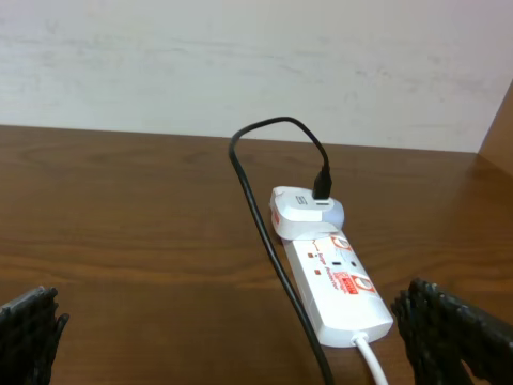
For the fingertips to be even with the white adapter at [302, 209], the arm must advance 23.8 cm.
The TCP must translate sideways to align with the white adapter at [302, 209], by 8.2 cm right.
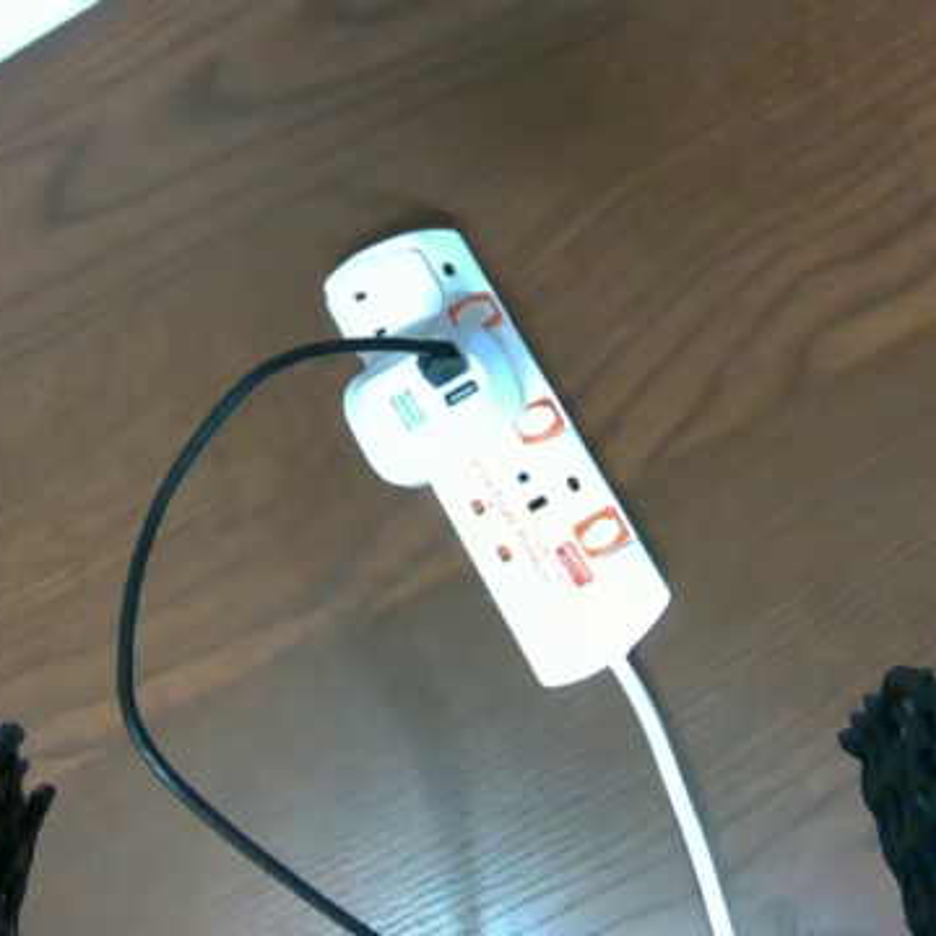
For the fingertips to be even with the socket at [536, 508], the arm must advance 24.5 cm.
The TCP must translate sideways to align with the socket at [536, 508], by 5.1 cm right.
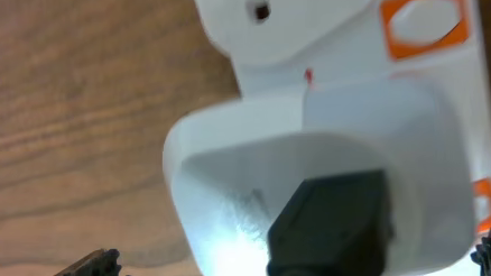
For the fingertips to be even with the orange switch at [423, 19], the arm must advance 2.2 cm.
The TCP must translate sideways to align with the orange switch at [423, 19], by 3.4 cm right.
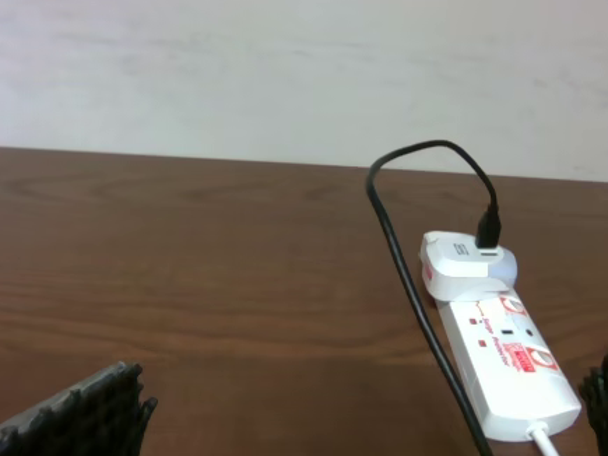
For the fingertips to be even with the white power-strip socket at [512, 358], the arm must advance 16.8 cm.
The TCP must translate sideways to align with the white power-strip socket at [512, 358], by 10.4 cm right.
